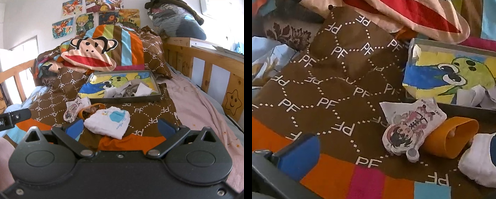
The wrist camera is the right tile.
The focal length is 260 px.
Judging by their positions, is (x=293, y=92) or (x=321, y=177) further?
(x=293, y=92)

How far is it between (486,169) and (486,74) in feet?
1.201

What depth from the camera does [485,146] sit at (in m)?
0.353

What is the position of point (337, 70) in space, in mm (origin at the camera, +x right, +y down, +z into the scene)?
(-80, -62, 570)

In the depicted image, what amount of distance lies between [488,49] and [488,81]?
0.112m

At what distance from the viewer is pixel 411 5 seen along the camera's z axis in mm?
648

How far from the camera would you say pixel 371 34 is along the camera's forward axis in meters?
0.625

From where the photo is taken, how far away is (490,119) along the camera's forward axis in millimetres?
468

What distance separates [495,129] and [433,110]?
14.7 centimetres

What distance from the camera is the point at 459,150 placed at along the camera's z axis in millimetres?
396

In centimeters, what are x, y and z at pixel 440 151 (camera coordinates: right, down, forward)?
(9.6, 7.8, 37.6)

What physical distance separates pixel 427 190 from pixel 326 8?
494 mm

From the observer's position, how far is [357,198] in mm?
303

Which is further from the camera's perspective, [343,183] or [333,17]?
[333,17]

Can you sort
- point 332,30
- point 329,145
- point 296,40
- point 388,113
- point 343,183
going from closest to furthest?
point 343,183 < point 329,145 < point 388,113 < point 332,30 < point 296,40

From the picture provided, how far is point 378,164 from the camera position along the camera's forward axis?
1.188ft

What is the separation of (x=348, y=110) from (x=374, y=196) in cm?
18.0

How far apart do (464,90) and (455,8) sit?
25.4 centimetres

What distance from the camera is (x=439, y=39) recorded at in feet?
2.186

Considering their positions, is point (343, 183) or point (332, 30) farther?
point (332, 30)

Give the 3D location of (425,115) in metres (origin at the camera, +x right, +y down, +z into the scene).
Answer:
(0.078, 0.025, 0.395)

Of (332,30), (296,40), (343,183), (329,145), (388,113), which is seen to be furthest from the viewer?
(296,40)

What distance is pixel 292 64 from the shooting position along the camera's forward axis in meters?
0.541
